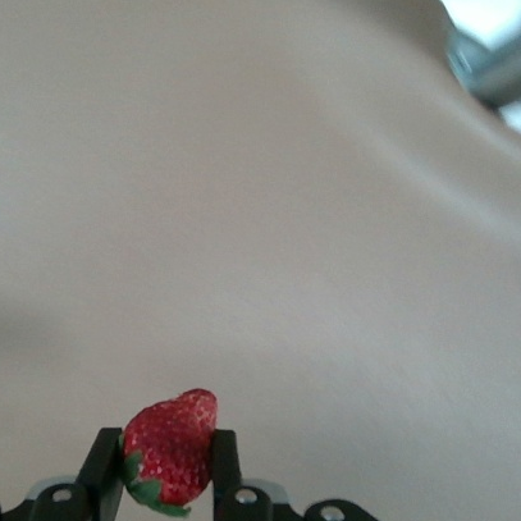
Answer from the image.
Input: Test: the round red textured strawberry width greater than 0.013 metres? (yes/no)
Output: yes
